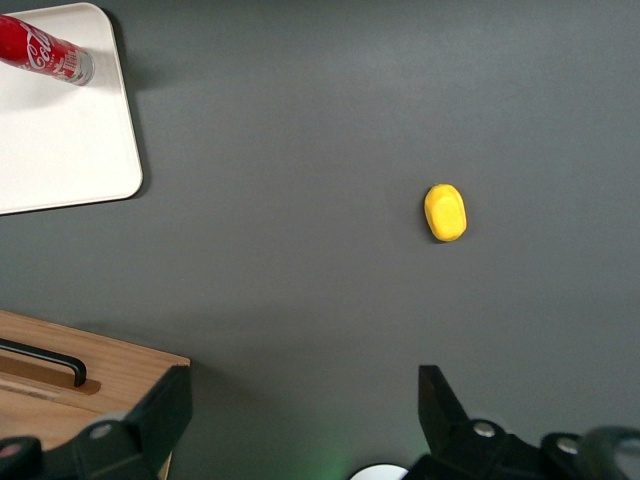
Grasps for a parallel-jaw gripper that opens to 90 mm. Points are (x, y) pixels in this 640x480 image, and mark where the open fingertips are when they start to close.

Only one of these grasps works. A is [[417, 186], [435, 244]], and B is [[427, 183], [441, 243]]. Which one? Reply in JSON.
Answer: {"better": "B", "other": "slips"}

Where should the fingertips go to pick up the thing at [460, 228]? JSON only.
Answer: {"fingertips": [[417, 218], [466, 205]]}

